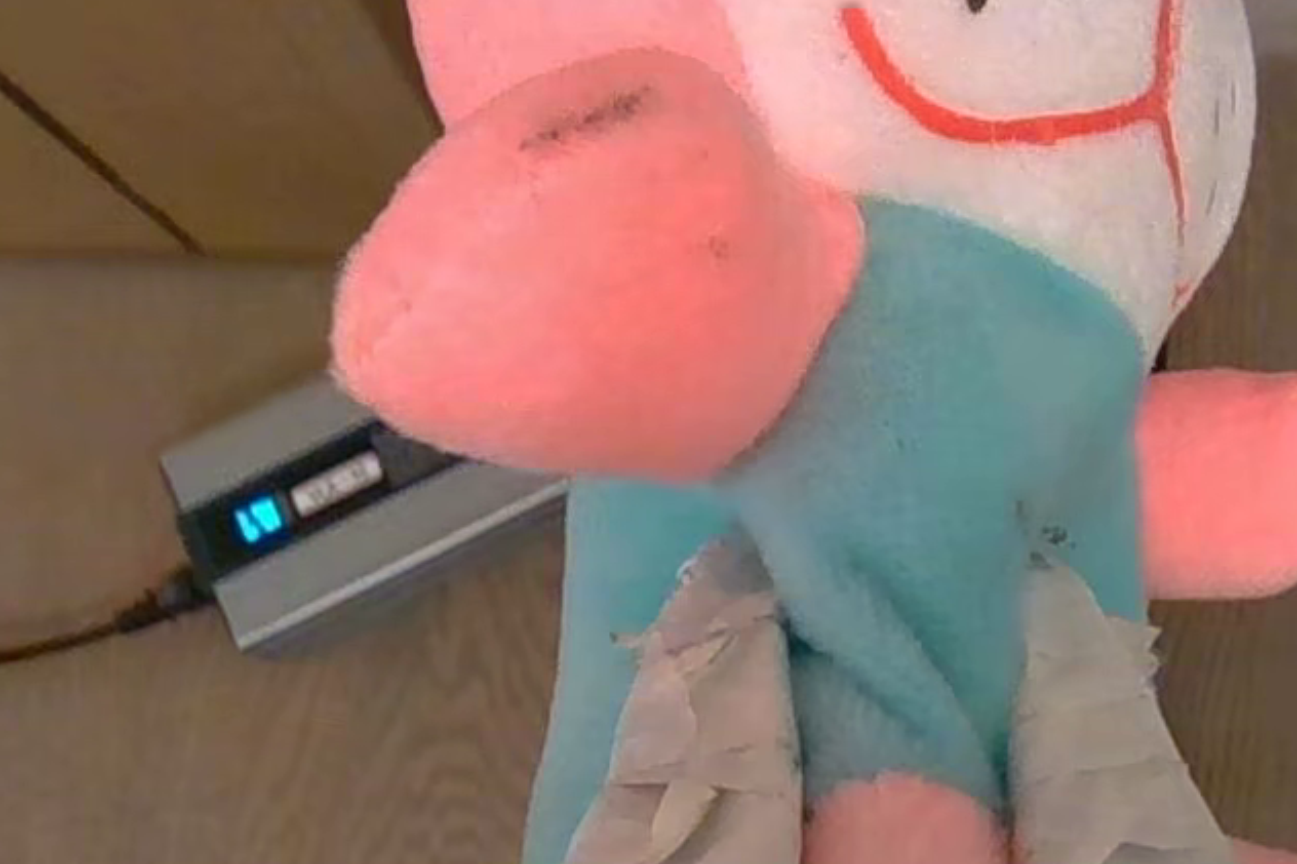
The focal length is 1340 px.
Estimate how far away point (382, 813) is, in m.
0.647
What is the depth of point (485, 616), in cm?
65.6
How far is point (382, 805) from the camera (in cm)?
64.7
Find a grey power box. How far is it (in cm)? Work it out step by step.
Position in the image: (335, 509)
Edge pixels: (307, 384), (412, 587)
Size in the image = sqrt((412 - 307)^2 + (587 - 384)^2) = 229 px
Physical size ≈ 10.6 cm
Depth = focal length * physical size / size in the image = 1340 * 10.6 / 229 = 62.0 cm
